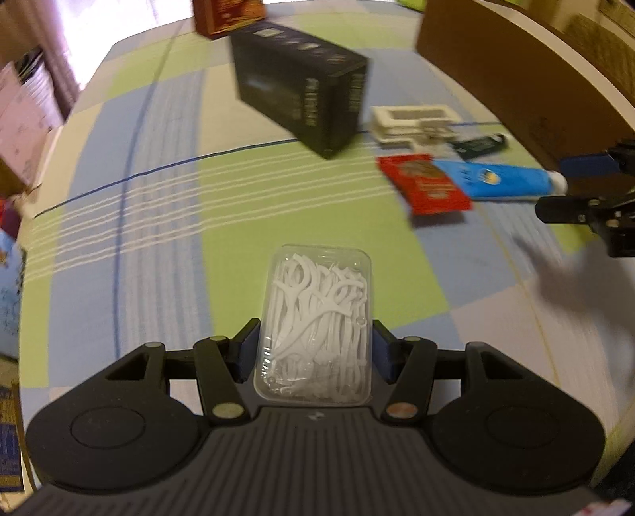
which is nearer, the spot at pixel <484, 331> or the spot at pixel <219, 478> The spot at pixel <219, 478>
Looking at this photo, what's the depth of the tube at <497, 180>? Use centimeters. Round it. 22 centimetres
How far off is the spot at pixel <519, 100> from the tube at <497, 180>? Use centimeters. Round it. 13 centimetres
What's the camera depth reading for the spot at pixel <392, 160>? Use centimeters. Round it. 21 centimetres
Camera distance of the spot at pixel <519, 100>? Use centimeters. Round it. 23 centimetres
